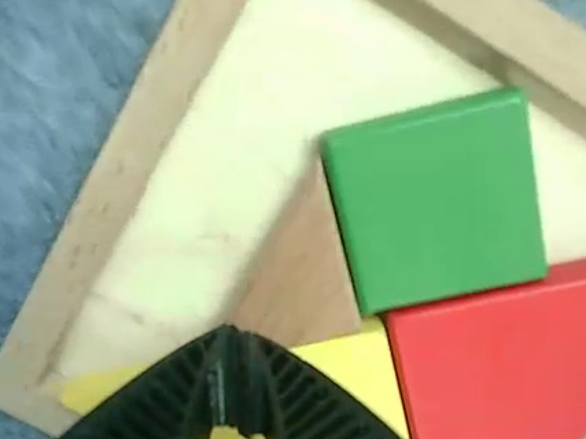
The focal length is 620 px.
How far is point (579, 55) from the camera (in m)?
0.103
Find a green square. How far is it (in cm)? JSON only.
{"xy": [432, 183], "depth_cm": 10.8}
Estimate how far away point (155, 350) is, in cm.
13.0
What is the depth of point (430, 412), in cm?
12.4
